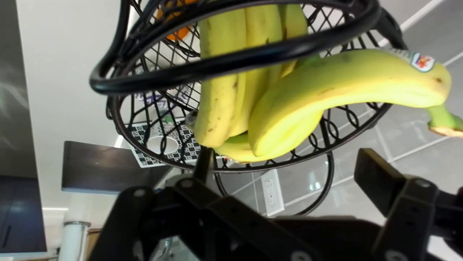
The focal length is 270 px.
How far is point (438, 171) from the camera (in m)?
0.39
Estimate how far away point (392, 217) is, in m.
0.09
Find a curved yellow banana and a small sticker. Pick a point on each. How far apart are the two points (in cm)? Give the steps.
Curved yellow banana: pixel (264, 33), depth ≈ 20.2 cm
Small sticker: pixel (423, 62), depth ≈ 17.1 cm
Offset in the image plane ≈ 10.3 cm
Depth offset = 20.2 - 17.1 = 3.1 cm
Distance = √(offset in the image plane² + depth offset²) = √(10.3² + 3.1²) = 10.8 cm
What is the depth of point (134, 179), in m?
1.32
